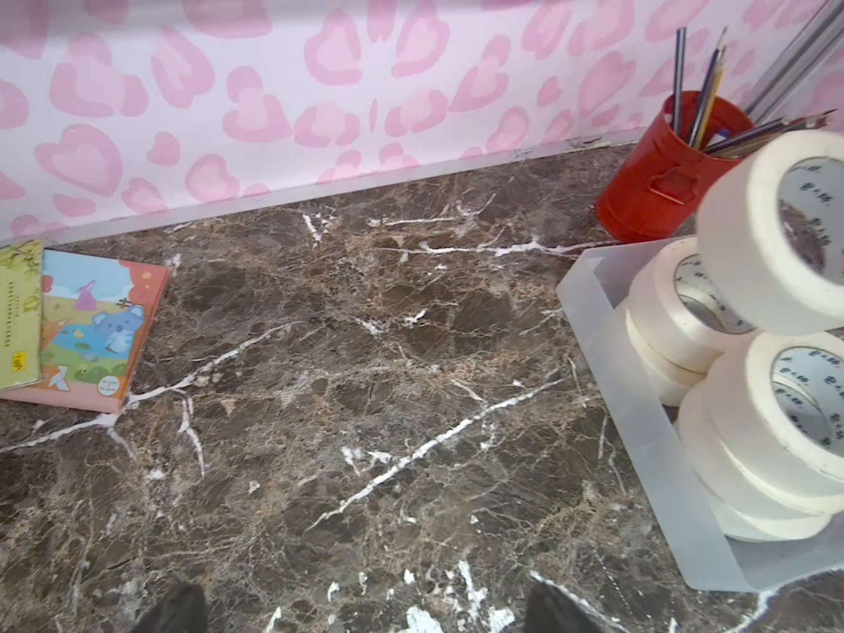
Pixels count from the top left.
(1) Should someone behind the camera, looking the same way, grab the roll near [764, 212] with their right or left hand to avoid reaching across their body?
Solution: Right.
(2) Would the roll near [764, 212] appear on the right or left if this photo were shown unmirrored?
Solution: Right.
